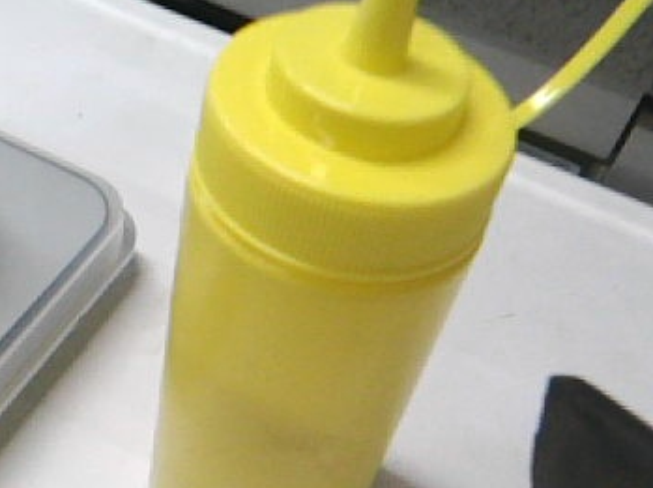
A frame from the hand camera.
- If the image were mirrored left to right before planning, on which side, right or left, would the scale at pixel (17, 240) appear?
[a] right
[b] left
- a
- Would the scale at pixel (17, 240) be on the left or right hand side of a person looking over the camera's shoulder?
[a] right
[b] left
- b
